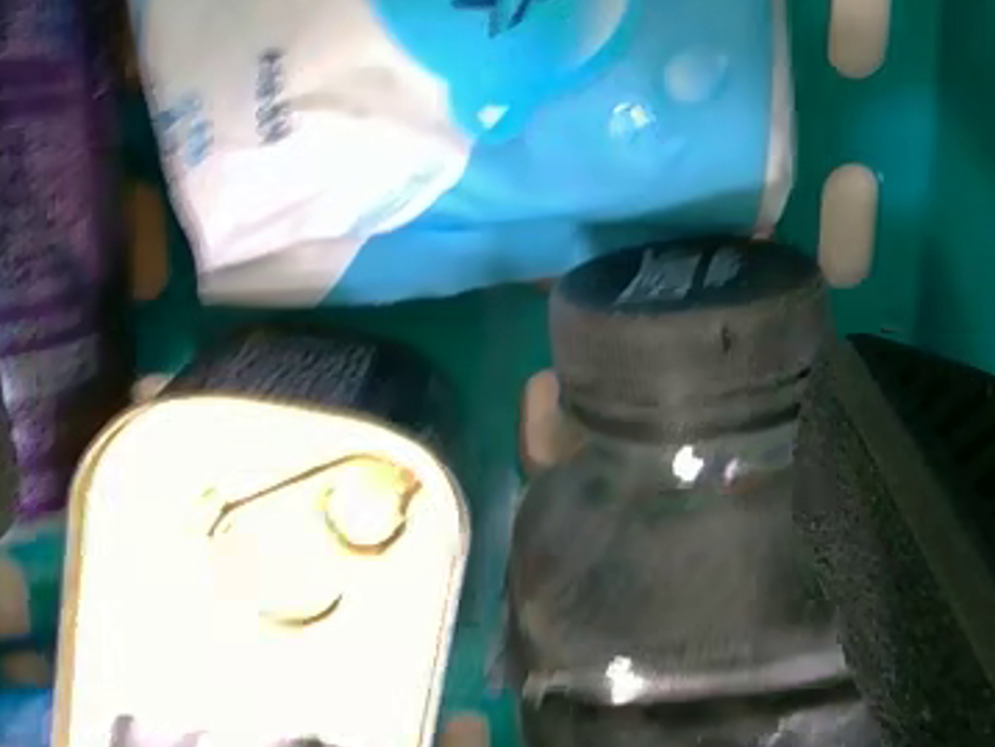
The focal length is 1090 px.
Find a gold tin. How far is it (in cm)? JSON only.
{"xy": [268, 551], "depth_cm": 16.4}
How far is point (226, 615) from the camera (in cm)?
16.6
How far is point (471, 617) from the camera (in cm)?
21.0
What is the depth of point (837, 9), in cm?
18.9
